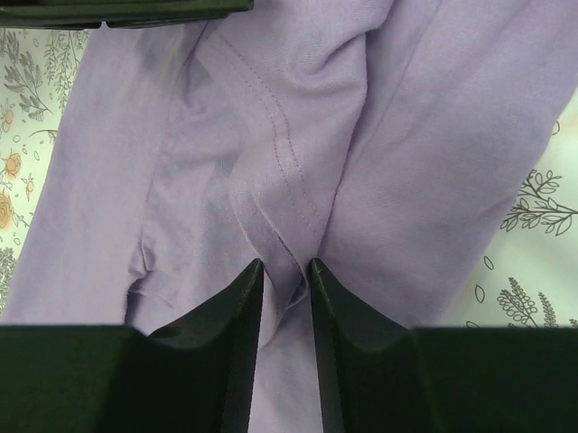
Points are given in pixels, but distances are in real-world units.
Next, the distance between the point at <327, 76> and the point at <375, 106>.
My estimate is 2.4 centimeters.
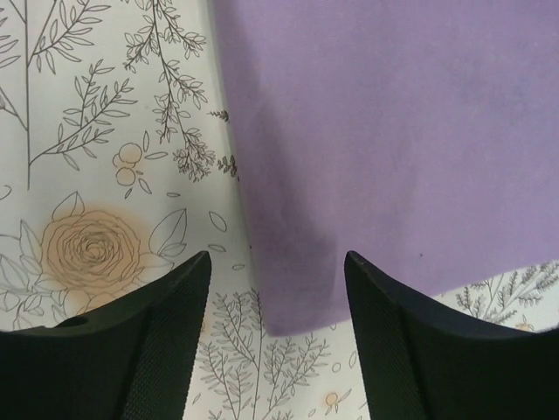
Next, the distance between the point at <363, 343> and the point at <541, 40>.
My estimate is 20.2 centimeters.
